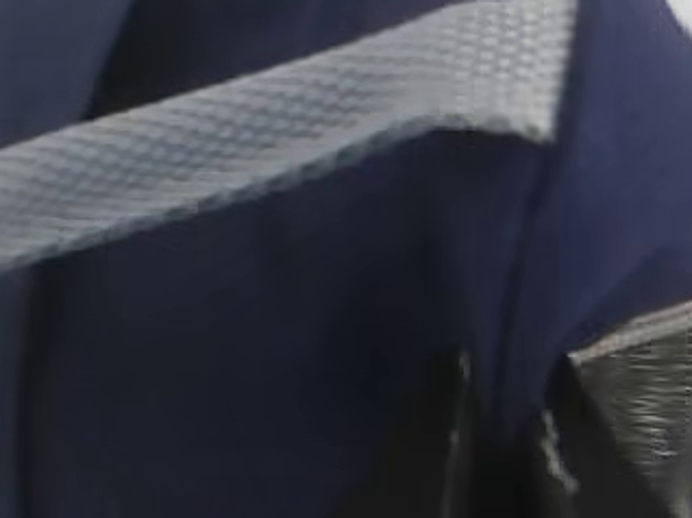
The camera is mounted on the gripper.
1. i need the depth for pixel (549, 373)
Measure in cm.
10.7
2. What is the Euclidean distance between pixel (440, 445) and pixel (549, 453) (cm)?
0.9
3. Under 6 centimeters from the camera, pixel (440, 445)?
no
